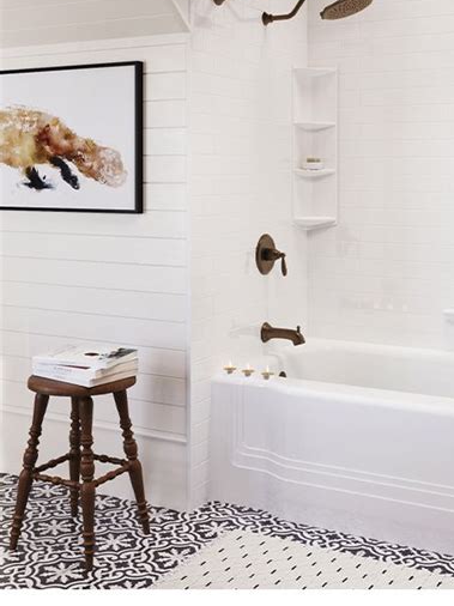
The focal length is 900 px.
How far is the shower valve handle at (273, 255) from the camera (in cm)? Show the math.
Endpoints: (266, 234), (266, 275)
True span ~ 18.0 cm
Span in pixels = 275 - 234 = 41 px
Depth = focal length * true span / span in pixels = 900 * 18.0 / 41 = 395.1 cm
